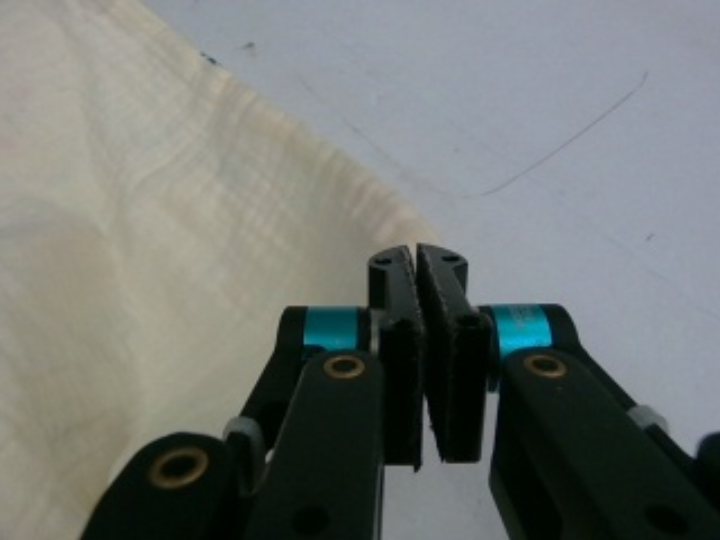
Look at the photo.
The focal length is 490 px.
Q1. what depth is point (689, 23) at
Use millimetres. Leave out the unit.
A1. 253

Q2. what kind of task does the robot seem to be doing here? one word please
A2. folding

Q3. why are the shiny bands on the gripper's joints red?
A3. they're not red, they're a bright teal blue.

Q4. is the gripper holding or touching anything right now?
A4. the jaws are nearly closed and don't seem to be holding anything.

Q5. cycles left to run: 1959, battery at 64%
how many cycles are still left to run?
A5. 1959 cycles

